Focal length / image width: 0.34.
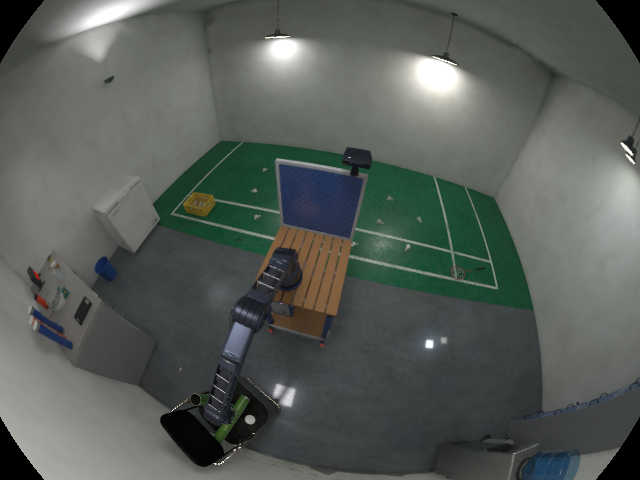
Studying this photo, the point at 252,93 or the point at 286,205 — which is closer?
the point at 286,205

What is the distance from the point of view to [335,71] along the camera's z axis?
115.41 inches

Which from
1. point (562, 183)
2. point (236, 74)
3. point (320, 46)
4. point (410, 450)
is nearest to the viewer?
point (410, 450)

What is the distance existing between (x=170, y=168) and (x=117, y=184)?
129.8 cm

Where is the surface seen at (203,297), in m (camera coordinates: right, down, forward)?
(-1.266, 0.625, 2.109)

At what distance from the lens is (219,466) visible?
0.717 metres

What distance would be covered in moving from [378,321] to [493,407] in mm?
1783

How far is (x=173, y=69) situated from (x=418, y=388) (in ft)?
18.091

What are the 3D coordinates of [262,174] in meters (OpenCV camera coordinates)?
(-0.982, -1.119, 3.565)

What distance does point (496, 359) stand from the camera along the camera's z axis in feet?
5.622

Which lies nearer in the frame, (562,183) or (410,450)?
(410,450)

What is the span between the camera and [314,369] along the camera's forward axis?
1.750 m

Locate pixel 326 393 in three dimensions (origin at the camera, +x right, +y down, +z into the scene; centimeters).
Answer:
(5.7, 134.7, 160.9)

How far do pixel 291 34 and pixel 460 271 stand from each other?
14.725 feet

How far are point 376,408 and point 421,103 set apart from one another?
4.261 meters

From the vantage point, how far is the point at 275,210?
9.862 feet

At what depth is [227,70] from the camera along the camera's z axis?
3.141 m

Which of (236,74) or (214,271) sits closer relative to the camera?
(214,271)

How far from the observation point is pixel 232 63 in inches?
118.90

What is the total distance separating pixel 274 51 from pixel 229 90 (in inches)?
50.28

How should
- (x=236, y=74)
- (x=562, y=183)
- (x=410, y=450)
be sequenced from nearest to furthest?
(x=410, y=450), (x=562, y=183), (x=236, y=74)

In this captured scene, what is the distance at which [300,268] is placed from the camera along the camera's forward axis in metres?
1.414

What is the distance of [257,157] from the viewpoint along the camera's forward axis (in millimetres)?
3942
